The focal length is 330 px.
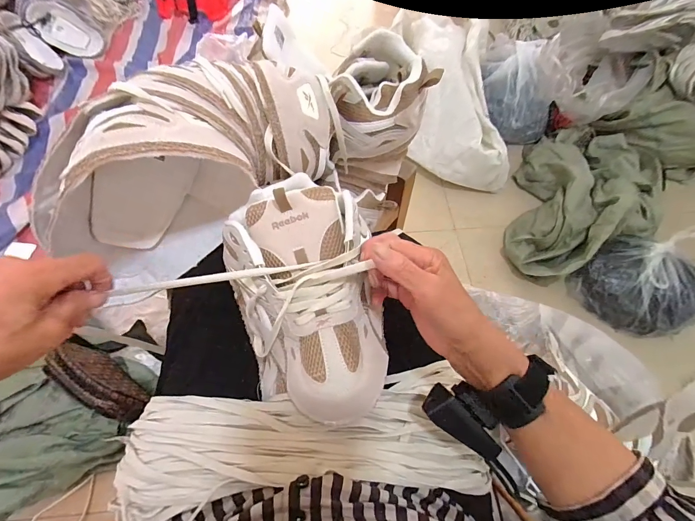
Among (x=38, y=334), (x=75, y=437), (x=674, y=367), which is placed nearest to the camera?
(x=38, y=334)

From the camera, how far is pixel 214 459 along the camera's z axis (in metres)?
0.306

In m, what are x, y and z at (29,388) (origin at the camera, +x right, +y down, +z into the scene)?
(-0.691, 0.277, 0.727)

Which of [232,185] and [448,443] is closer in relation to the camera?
[448,443]

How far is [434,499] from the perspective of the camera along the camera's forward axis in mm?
304

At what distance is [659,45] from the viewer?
1.039m

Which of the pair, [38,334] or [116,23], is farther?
[116,23]

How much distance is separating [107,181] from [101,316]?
25.48 inches

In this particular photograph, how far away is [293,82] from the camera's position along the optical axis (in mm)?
360

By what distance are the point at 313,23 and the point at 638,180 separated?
5.107 ft

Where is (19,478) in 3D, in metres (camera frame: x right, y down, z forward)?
(-0.657, 0.436, 0.671)

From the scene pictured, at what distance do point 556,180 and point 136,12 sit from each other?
6.330 ft

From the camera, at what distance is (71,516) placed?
67.8 cm

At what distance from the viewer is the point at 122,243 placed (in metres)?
0.370

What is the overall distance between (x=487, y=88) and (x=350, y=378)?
1130 millimetres

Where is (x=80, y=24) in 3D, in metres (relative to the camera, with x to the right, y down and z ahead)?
(-1.099, -0.974, 1.381)

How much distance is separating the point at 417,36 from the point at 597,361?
1.099m

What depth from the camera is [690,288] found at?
76.4 centimetres

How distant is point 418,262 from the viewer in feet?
0.939

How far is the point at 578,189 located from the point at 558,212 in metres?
0.098

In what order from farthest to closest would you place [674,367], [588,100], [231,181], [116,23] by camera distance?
1. [116,23]
2. [588,100]
3. [674,367]
4. [231,181]

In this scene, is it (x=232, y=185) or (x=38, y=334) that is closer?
(x=38, y=334)

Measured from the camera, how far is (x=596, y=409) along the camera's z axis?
19.61 inches
